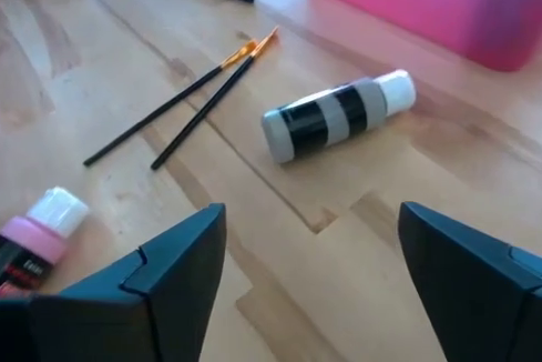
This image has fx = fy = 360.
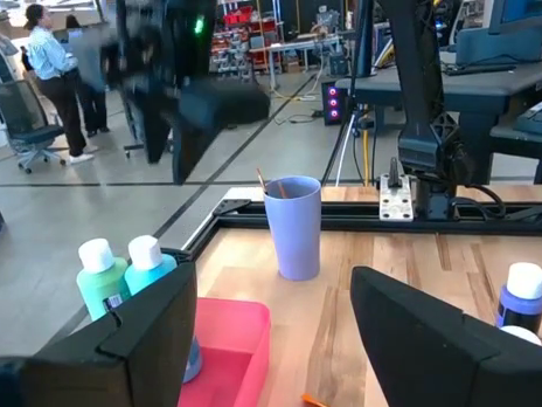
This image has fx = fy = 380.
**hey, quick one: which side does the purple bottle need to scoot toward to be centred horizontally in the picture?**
left

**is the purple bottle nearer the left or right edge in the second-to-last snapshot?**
left

